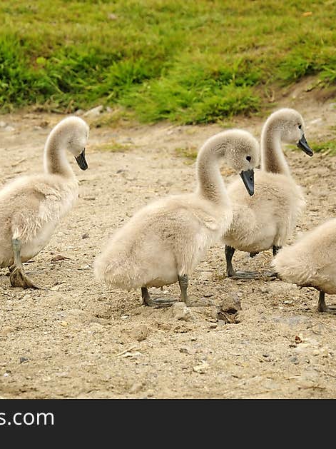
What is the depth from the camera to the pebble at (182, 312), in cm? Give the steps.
Edges: (171, 311), (191, 311)
Physical span across the view ~ 13.8 cm
Span in the image = 191 - 171 = 20 px
Focal length ~ 1730 px
Depth = focal length * physical span / span in the image = 1730 * 13.8 / 20 = 1193.7 cm
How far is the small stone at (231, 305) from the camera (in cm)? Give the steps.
Edges: (218, 307), (241, 307)
Physical span across the view ~ 15.9 cm
Span in the image = 241 - 218 = 23 px
Depth = focal length * physical span / span in the image = 1730 * 15.9 / 23 = 1196.0 cm
